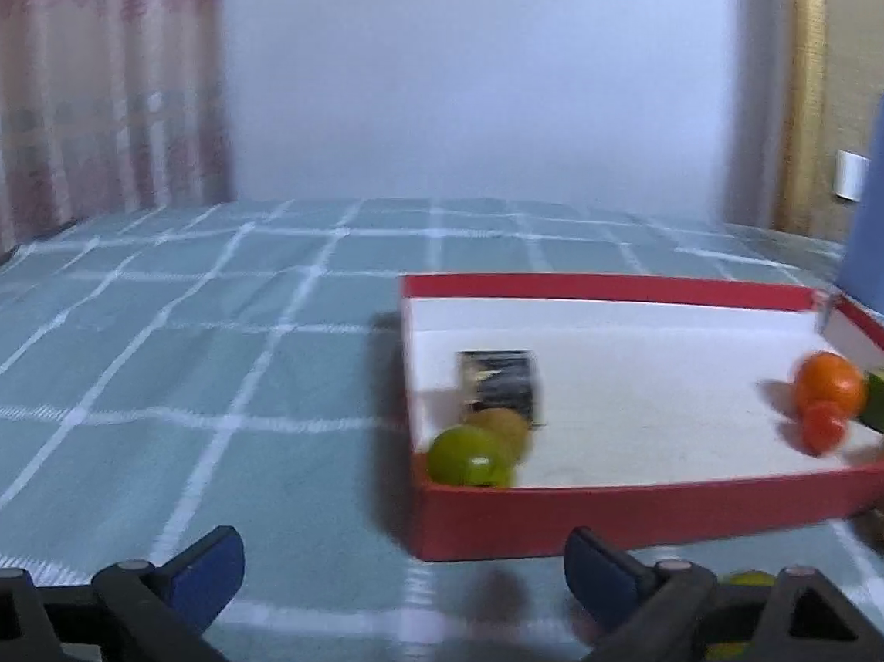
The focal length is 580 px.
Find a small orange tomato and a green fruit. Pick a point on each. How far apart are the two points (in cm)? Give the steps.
Small orange tomato: at (822, 420), depth ≈ 22.5 cm
Green fruit: at (466, 454), depth ≈ 18.7 cm
Offset across the image ≈ 18.2 cm
Depth offset = 22.5 - 18.7 = 3.8 cm
Total distance = √(offset across the image² + depth offset²) = √(18.2² + 3.8²) = 18.6 cm
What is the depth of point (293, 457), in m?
0.234
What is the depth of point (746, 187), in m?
0.964
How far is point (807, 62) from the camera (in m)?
0.712
